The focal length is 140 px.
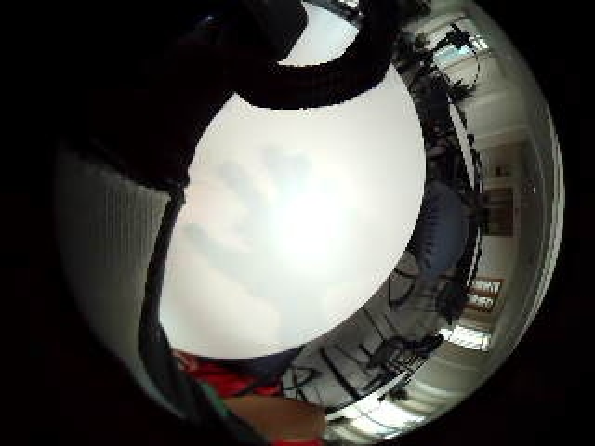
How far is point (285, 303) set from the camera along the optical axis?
18.1cm

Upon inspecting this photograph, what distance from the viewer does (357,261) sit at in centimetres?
22.5

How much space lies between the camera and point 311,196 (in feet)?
0.644

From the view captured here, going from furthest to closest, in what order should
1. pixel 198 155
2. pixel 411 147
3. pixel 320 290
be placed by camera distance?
pixel 411 147 > pixel 320 290 > pixel 198 155

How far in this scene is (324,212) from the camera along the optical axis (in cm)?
20.3

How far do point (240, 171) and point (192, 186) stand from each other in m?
0.065

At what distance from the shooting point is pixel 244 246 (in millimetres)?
168

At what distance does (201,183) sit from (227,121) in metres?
0.085

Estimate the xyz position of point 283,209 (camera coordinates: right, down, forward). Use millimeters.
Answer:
(-25, -7, 184)

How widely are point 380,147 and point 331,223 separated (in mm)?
182

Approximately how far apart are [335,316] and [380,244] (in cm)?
15.8

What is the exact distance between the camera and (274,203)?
0.180m

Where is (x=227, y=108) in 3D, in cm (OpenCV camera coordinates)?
(-9.8, -14.0, 14.2)

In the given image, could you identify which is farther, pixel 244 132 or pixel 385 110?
pixel 385 110

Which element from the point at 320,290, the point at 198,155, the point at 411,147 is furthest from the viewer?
the point at 411,147

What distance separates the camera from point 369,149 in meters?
0.226

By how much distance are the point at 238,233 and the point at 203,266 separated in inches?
2.64

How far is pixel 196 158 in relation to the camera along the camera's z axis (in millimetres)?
140

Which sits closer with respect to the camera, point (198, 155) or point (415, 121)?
point (198, 155)

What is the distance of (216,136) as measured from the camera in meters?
0.144

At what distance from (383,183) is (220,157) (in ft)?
0.902

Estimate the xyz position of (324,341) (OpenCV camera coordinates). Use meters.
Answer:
(0.270, 1.539, 1.310)

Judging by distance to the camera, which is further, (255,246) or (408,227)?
(408,227)
